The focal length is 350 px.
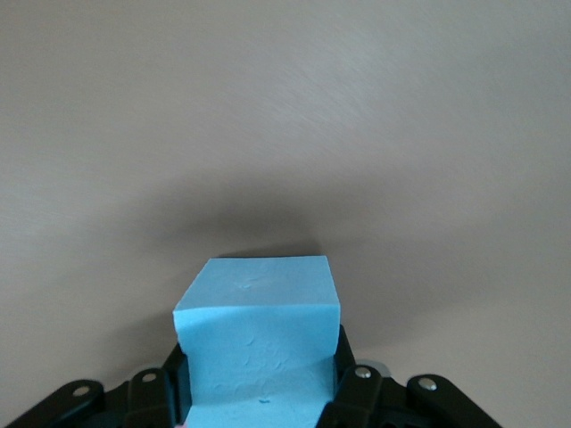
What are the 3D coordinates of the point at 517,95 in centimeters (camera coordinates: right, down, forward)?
(10.7, -5.6, 15.9)

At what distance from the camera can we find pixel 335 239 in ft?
0.57

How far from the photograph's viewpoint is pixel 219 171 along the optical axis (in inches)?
6.63

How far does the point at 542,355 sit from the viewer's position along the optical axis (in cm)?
18.2

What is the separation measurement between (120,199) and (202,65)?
0.08 m

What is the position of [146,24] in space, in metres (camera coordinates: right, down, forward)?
(-0.065, -0.088, 0.157)

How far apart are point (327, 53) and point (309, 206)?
7.1cm

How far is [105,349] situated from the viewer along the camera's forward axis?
187 mm

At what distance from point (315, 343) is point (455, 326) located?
9.7 cm

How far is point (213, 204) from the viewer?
17.2cm

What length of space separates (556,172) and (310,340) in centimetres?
14.4

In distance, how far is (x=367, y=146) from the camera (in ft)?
0.54

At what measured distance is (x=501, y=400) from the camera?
0.19 metres

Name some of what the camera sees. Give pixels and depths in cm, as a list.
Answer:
- light blue block (260,331): 12.2 cm

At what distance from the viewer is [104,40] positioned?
0.16 meters

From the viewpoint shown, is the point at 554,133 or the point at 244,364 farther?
the point at 554,133

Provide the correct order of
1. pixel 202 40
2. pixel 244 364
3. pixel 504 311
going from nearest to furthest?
pixel 244 364 < pixel 202 40 < pixel 504 311

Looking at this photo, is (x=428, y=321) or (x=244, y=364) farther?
(x=428, y=321)
